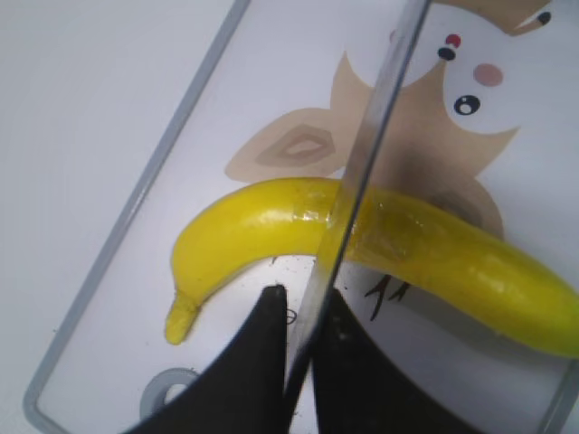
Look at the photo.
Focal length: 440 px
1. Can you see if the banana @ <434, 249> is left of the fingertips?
no
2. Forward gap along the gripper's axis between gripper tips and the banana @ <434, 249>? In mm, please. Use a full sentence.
Counting only the direction the gripper points, the banana @ <434, 249> is ahead of the jaw tips by 51 mm.
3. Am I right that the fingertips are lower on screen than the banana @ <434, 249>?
Yes.
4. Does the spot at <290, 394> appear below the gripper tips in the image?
Yes.
